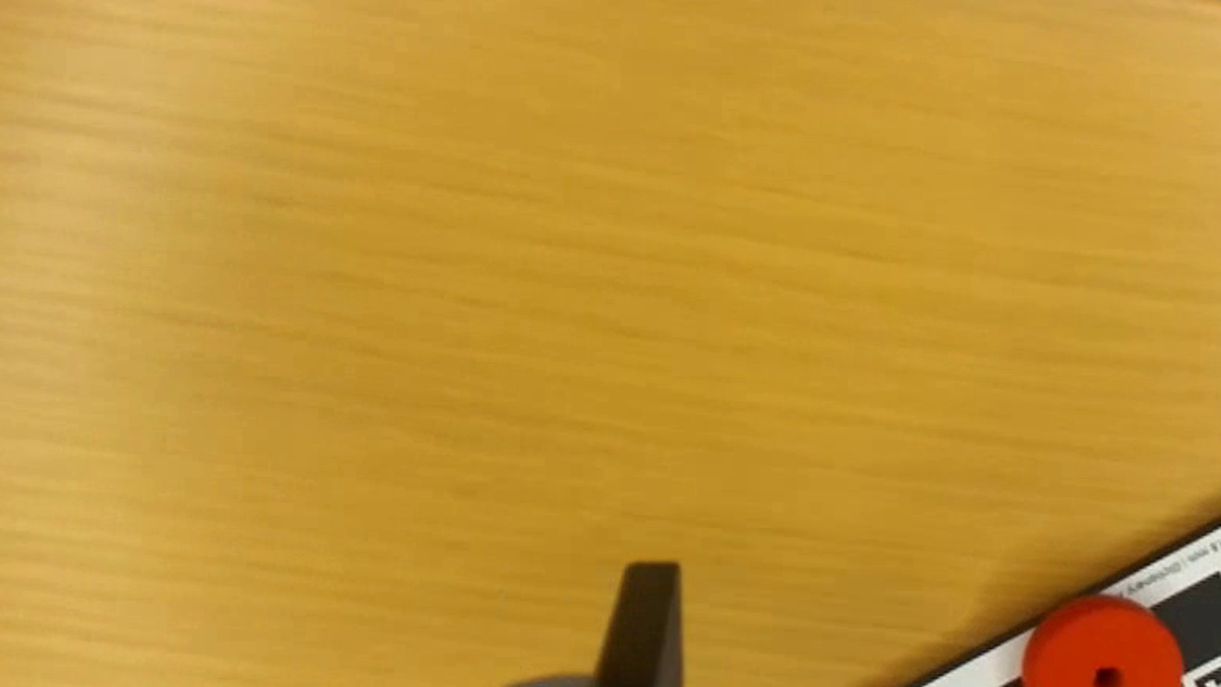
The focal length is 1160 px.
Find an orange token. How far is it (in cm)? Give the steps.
Pixel: (1105, 662)
Endpoints: (1023, 672), (1182, 672)
Size in pixels = 1182 − 1023 = 159 px
Physical size ≈ 3.7 cm
Distance from the camera = focal length × physical size ÷ size in pixels = 1160 × 3.7 ÷ 159 = 27.0 cm
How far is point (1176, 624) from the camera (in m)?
0.278
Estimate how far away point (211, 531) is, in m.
0.268
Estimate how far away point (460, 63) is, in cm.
24.6
